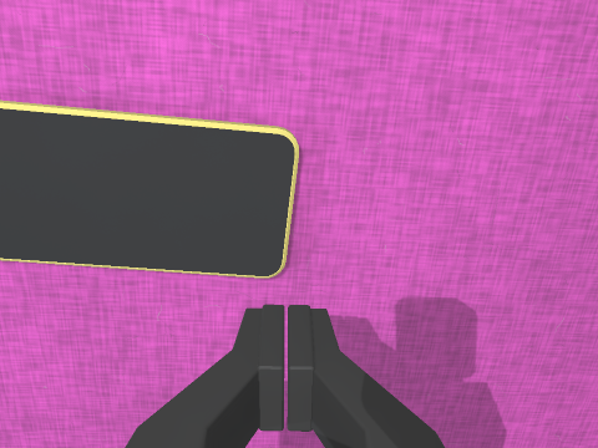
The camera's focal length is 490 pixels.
Query: Find the real distance, not the image one, between point 243,232 and the phone at 117,188.
A) 0.059 m B) 0.092 m
Result: A
Query: So how far away from us is point 67,401 in this picture?
A) 0.036 m B) 0.262 m C) 0.070 m D) 0.136 m
Result: B
Query: For this image, determine the depth of the phone at 117,188.
A) 0.319 m B) 0.486 m C) 0.210 m D) 0.740 m
Result: C
Query: Check the photo: how much farther is point 551,371 than point 310,148?
A) 0.062 m B) 0.033 m C) 0.017 m
Result: A
Query: How far is point 100,421 to point 116,203?
A) 0.137 m B) 0.243 m
Result: A
Query: Compared with point 100,421, is point 243,232 farther from the camera?
A) Yes B) No
Result: B
Query: From the camera, how far is point 116,203?
A) 0.213 m B) 0.375 m
Result: A
